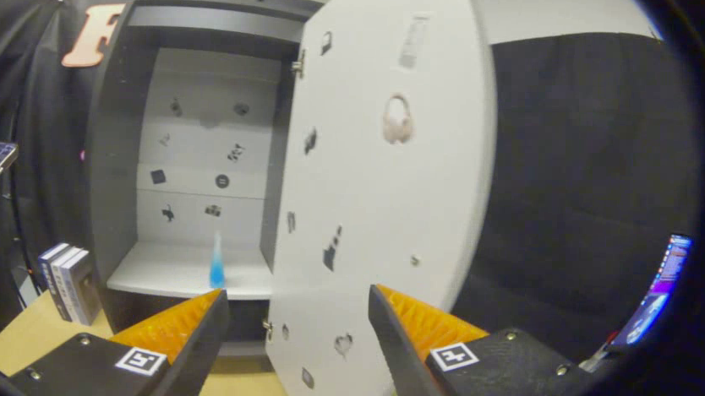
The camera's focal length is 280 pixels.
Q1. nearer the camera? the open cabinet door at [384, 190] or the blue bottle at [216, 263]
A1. The open cabinet door

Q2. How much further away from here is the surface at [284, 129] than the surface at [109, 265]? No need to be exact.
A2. 26 cm

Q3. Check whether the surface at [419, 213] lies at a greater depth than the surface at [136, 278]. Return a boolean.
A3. False

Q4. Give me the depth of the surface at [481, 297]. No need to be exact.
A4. 101 cm

